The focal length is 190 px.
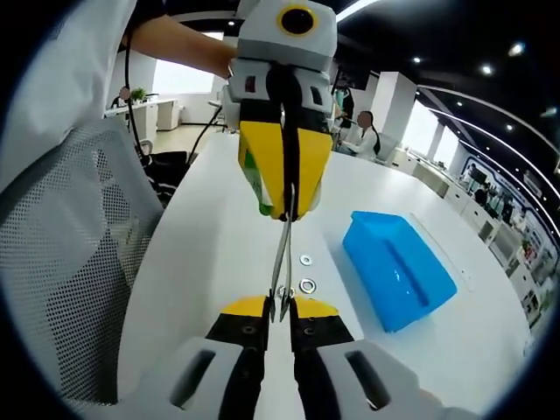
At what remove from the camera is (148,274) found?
150 mm

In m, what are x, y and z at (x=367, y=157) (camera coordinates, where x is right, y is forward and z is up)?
(1.037, 1.972, 0.685)

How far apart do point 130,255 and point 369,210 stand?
1.434 feet

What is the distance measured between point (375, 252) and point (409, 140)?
5290 mm

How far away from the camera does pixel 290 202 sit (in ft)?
0.272

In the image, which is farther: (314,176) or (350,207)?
(350,207)

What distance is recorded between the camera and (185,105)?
3.346 meters

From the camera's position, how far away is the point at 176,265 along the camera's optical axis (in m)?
0.171

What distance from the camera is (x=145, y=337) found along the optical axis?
9.9cm

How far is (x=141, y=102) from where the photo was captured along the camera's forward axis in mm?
2235

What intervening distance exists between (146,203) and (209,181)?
14.0 centimetres

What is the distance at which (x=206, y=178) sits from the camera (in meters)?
0.334

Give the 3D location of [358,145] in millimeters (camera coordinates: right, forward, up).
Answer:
(930, 1992, 828)

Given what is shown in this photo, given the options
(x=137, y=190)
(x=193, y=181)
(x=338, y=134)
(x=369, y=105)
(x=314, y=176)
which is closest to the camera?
(x=314, y=176)

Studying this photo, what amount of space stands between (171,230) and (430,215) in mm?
682

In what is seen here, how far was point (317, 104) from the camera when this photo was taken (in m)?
0.104

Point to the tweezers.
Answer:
[286, 232]

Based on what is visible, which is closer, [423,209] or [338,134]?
[423,209]
